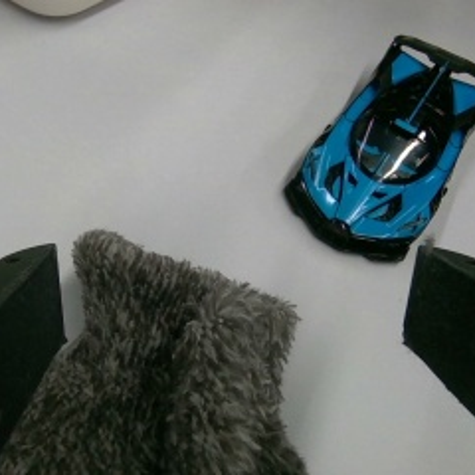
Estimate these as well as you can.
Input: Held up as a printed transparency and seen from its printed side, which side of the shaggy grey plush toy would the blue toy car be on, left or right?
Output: Right
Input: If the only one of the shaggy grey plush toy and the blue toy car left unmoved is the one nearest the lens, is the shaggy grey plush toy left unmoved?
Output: Yes
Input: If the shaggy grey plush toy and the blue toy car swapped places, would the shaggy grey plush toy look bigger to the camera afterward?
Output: No
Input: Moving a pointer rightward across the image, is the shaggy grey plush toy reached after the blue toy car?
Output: No
